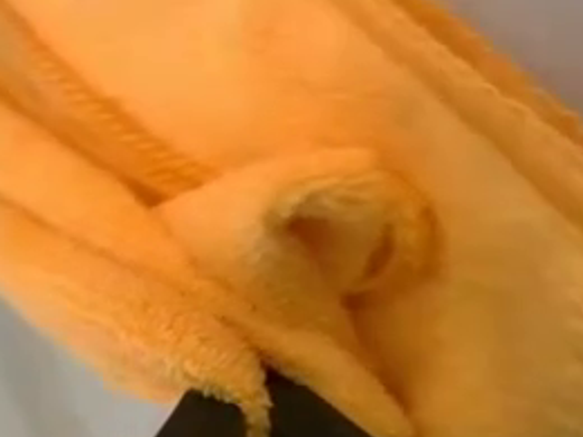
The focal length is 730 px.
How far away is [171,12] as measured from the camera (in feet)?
0.42

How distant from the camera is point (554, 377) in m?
0.10

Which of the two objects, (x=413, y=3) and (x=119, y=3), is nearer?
(x=413, y=3)

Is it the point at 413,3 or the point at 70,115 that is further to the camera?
the point at 70,115

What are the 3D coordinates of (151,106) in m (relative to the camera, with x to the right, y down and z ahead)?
(-0.026, -0.020, 0.133)

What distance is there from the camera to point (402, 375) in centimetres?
11.1

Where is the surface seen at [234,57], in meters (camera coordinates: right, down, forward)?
(-0.010, -0.026, 0.122)

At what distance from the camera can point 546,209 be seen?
9.7 cm

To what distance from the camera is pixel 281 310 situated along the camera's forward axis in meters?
0.11

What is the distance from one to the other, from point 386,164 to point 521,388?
36mm

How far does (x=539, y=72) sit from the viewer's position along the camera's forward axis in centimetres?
10.1

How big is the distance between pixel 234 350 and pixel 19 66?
8.4 cm

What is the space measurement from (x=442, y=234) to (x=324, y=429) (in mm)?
37

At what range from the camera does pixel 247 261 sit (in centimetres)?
10.4

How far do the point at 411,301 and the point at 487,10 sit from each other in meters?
0.04

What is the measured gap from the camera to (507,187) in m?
0.10

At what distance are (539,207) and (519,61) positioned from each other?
20 mm

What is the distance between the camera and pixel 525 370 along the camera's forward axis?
0.10m

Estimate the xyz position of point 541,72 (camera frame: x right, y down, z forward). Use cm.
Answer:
(3.2, -1.8, 10.1)
